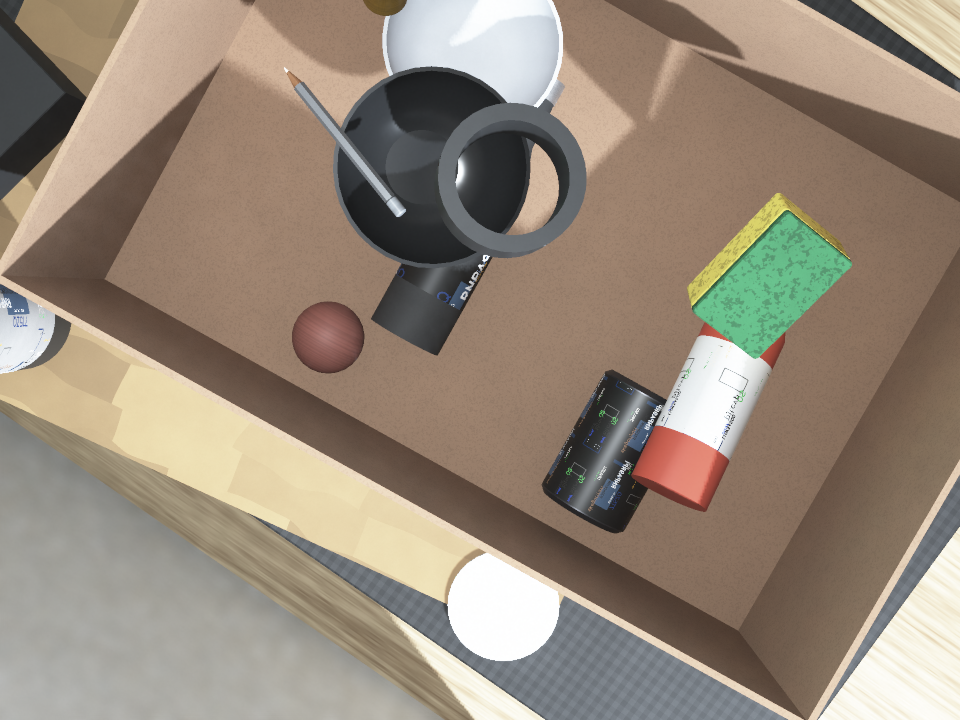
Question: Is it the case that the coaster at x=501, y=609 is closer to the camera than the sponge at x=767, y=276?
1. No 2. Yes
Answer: 1.

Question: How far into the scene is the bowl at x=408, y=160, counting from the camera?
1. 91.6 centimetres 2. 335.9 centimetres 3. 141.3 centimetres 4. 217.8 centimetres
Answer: 1.

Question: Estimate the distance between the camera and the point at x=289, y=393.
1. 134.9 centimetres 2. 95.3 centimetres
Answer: 2.

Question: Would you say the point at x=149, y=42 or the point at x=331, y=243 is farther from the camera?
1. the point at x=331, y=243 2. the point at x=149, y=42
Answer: 1.

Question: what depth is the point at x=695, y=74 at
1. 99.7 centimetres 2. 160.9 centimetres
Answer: 1.

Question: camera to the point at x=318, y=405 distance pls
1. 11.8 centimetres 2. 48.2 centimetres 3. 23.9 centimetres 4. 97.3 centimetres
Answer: 4.

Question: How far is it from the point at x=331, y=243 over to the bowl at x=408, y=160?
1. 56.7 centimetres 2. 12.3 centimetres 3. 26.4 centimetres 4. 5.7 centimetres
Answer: 2.

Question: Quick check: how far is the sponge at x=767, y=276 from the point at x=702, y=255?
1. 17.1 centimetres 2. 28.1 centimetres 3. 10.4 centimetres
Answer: 1.

